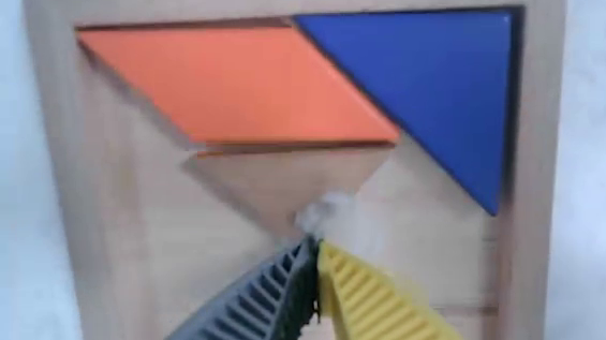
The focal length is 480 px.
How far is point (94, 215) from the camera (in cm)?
12.4
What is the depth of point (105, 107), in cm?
11.7
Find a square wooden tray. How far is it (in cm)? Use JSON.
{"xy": [82, 179], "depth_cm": 12.2}
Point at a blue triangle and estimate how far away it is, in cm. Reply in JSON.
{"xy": [439, 93], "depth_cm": 10.9}
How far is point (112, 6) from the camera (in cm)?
11.1
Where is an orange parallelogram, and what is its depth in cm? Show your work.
Pixel: (231, 82)
Edges: (236, 21), (237, 145)
Span in the image = √((237 - 236)² + (145 - 21)²) = 124 px
Real span ≈ 2.8 cm
Depth = focal length · real span / span in the image = 480 · 2.8 / 124 = 10.8 cm
